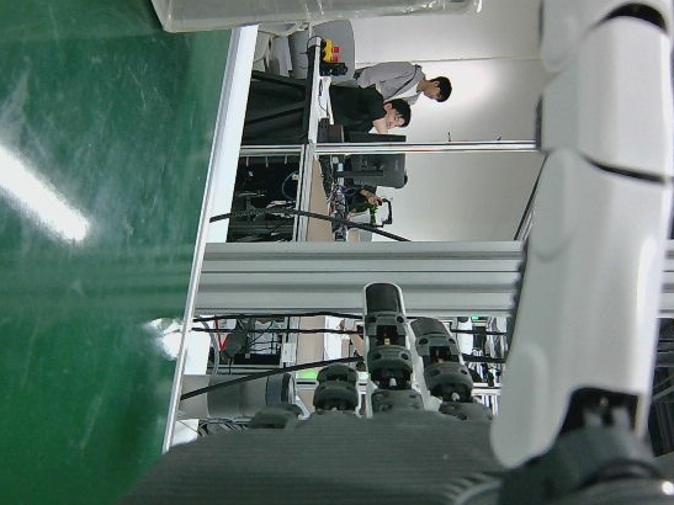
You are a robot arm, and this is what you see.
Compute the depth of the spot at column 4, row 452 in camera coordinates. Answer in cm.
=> 17.6
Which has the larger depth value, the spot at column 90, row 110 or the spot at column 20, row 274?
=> spot at column 90, row 110
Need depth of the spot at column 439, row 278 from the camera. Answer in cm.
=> 47.6
